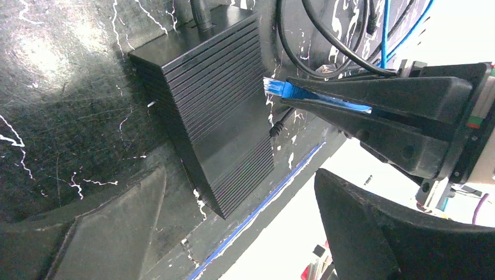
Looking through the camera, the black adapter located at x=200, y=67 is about twelve centimetres away.
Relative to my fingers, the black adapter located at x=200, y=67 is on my left.
